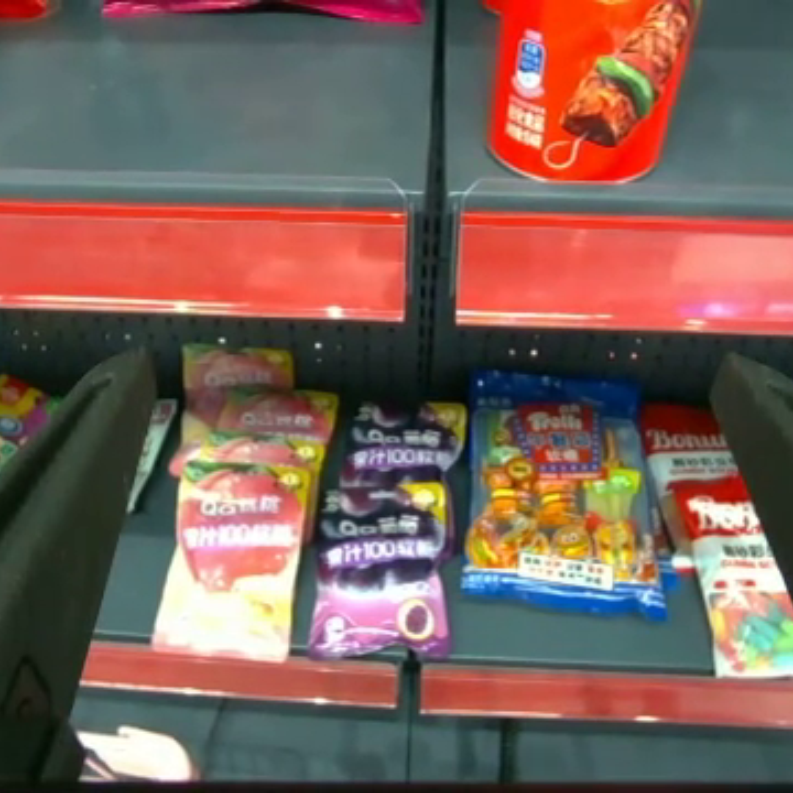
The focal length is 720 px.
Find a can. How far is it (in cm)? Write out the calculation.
Pixel: (593, 53)
Edge pixels: (493, 85), (676, 92)
Apparent span = √((676 − 493)² + (92 − 85)²) = 183 px
Actual span ≈ 6.2 cm
Depth = focal length × actual span / apparent span = 720 × 6.2 / 183 = 24.4 cm
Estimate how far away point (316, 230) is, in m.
0.252
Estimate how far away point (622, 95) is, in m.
0.231
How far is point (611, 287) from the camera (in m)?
0.248
